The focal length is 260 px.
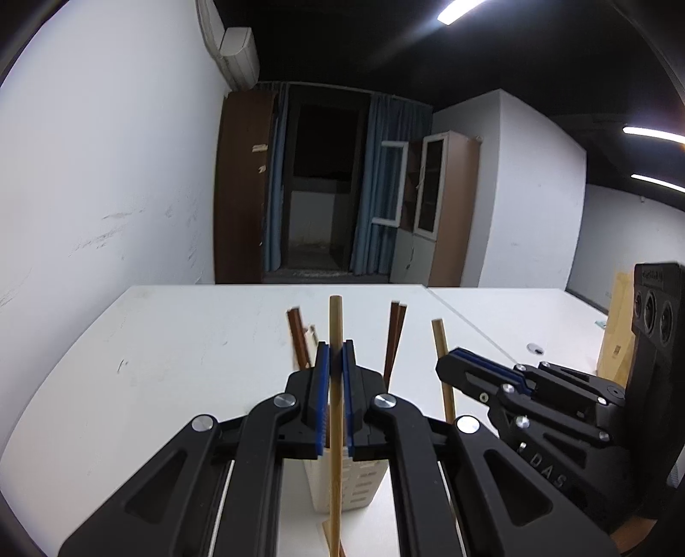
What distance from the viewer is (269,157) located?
1.993 m

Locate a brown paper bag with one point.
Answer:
(617, 330)

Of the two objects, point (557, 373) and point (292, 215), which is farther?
point (292, 215)

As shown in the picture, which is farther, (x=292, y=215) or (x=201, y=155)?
(x=292, y=215)

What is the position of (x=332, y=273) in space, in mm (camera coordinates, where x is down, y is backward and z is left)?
(-171, -3154, 71)

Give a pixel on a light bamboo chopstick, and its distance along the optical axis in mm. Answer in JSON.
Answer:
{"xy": [335, 325], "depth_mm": 115}

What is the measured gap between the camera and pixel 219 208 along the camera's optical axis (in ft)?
6.279

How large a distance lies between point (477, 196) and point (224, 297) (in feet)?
7.122

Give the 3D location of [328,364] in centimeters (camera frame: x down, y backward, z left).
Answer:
(3.0, -9.9, 0.4)

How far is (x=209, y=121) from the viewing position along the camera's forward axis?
1.420 m

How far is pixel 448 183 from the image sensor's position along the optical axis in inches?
75.81

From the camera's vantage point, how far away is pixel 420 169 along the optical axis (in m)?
2.260

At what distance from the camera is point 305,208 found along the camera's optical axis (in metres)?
3.354

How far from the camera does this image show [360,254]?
3.046m

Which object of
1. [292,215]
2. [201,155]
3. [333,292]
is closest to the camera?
[333,292]

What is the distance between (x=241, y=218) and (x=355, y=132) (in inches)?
69.81

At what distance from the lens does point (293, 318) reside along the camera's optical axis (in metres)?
0.180

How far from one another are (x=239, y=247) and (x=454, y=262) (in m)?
1.882

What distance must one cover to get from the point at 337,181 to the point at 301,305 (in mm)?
2913
